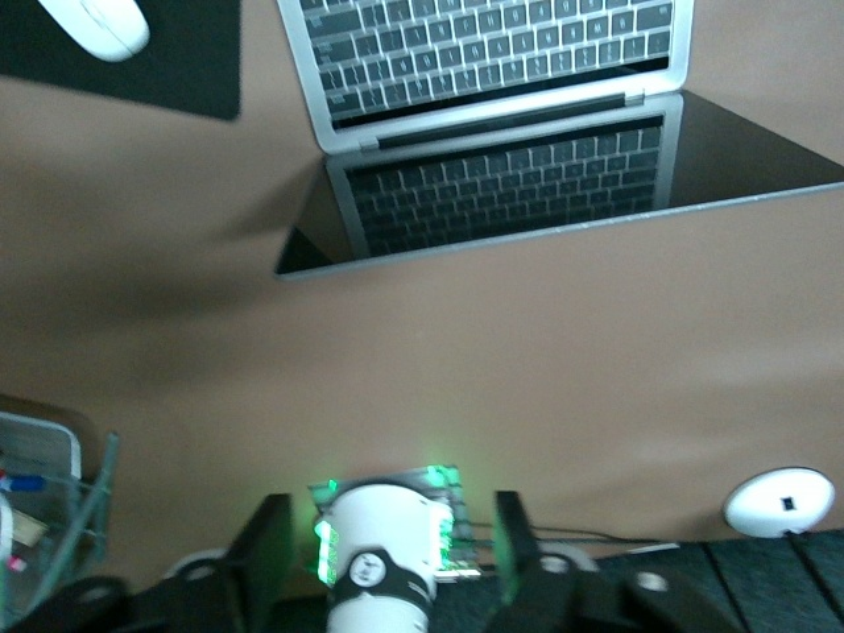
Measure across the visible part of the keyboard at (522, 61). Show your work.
Physical size ≈ 25.6 cm
Edges: (317, 61), (645, 61)
Size in pixels = 645 − 317 = 328 px
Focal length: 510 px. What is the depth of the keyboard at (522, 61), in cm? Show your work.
Depth = focal length × physical size ÷ size in pixels = 510 × 25.6 ÷ 328 = 39.8 cm
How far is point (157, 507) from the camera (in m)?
0.68
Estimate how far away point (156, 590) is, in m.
0.11
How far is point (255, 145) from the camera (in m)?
0.43
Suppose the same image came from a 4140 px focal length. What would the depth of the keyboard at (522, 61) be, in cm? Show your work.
Depth = focal length × physical size ÷ size in pixels = 4140 × 25.6 ÷ 328 = 323.1 cm
